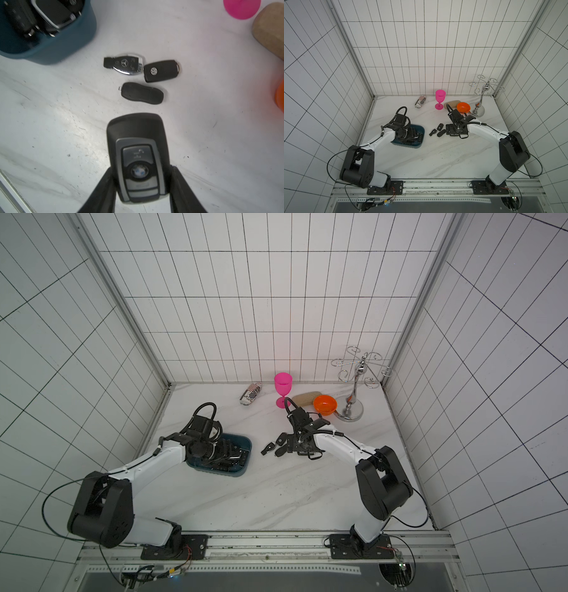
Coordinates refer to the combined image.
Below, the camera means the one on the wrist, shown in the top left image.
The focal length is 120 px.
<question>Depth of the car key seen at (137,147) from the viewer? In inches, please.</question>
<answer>2.8 inches.</answer>
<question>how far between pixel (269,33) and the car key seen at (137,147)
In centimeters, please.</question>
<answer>25.1 centimeters.</answer>
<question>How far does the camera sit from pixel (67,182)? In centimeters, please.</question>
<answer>19.2 centimeters.</answer>
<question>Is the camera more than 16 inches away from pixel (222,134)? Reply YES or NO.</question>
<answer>NO.</answer>
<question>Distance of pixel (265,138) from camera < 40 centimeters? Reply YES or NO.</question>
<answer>YES.</answer>
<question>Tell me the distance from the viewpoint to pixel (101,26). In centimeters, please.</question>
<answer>17.9 centimeters.</answer>
